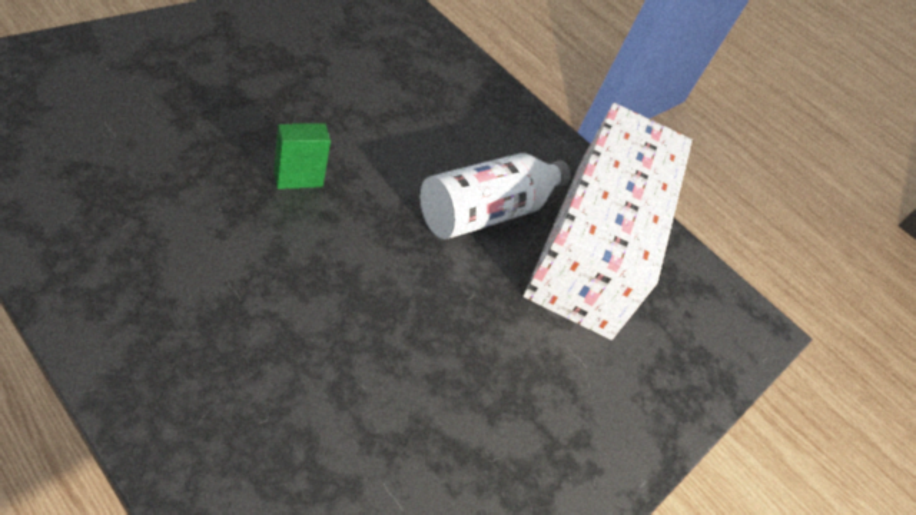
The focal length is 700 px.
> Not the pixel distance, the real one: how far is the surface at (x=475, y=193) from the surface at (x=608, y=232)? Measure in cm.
14.5 centimeters
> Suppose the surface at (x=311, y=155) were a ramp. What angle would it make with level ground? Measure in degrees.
90 deg
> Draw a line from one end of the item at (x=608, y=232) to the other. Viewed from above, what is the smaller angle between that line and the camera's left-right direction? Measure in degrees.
68 deg
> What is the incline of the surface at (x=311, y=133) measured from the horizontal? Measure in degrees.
2 deg
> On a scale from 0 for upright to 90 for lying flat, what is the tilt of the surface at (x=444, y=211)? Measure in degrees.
0 deg
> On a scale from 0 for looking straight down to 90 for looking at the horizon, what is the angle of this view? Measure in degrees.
42 deg
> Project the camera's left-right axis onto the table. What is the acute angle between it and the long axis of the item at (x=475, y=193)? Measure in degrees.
33 deg
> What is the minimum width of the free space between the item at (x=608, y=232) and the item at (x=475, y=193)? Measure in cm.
0.7 centimeters
